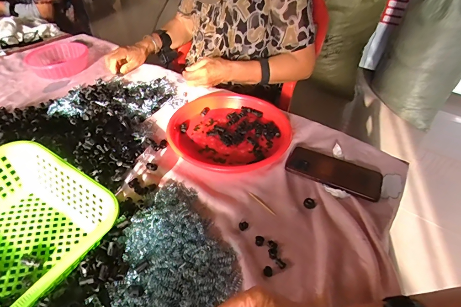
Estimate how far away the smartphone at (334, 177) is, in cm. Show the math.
Edges: (288, 156), (381, 188)
Actual span across the view ≈ 18.3 cm
Span in the image = √((381 − 288)² + (188 − 156)²) = 98 px
Focal length ≈ 290 px
Distance from the camera = focal length × actual span ÷ span in the image = 290 × 18.3 ÷ 98 = 54.2 cm
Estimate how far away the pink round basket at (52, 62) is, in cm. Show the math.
Edges: (23, 61), (88, 50)
Actual span across the view ≈ 20.1 cm
Span in the image = √((88 − 23)² + (61 − 50)²) = 66 px
Distance from the camera = focal length × actual span ÷ span in the image = 290 × 20.1 ÷ 66 = 88.3 cm
